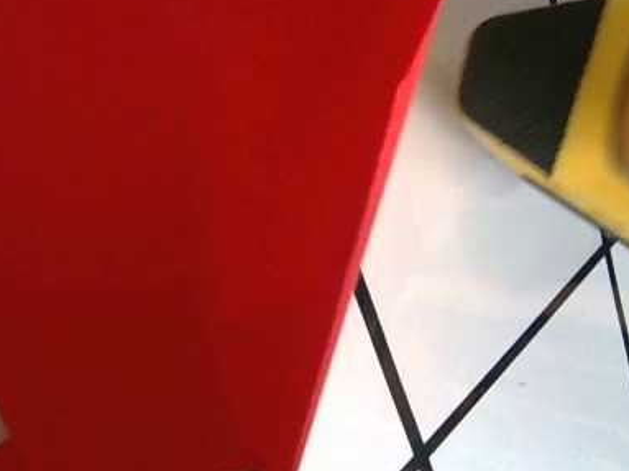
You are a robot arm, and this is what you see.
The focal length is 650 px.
viewer distance to the red paper plane @ (138,166) = 9.3 centimeters
the spot at pixel (84,163) distance from lens = 8.9 centimeters
closest to lens, the spot at pixel (378,92) or the spot at pixel (490,256) = the spot at pixel (378,92)
the spot at pixel (247,156) depth (from camera) = 9.9 centimeters
sensor-to-spot at pixel (367,419) distance = 13.5 centimeters
the spot at pixel (146,109) distance from viewpoint = 9.4 centimeters
d(the spot at pixel (367,419), the red paper plane @ (138,166)) = 7.3 centimeters
